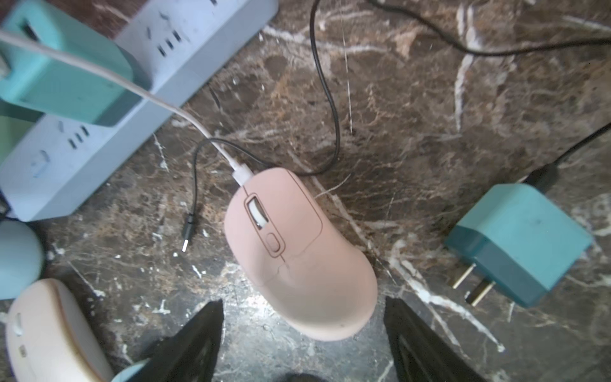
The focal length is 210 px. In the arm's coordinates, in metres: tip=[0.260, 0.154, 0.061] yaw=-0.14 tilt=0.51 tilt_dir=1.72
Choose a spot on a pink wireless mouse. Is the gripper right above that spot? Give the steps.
Pink wireless mouse: at (297, 254)
Where the gripper would land: (309, 296)
Error right in the image ~ -0.007 m
Error up in the image ~ 0.019 m
Image right, in the arm's axes = (cos(yaw), sin(yaw)) = (cos(-0.14), sin(-0.14)) = (0.990, -0.140)
Image up, in the arm's axes = (-sin(yaw), cos(yaw)) = (0.140, 0.990)
Move = error right * image right + error up * image up = -0.007 * (0.990, -0.140) + 0.019 * (0.140, 0.990) = (-0.004, 0.020) m
New position = tip + move = (0.260, 0.154) + (-0.004, 0.020) = (0.256, 0.174) m
Distance to move = sqrt((-0.004)**2 + 0.020**2) = 0.02040 m
Lined up (within 0.02 m)? 0.02040 >= 0.02, so no
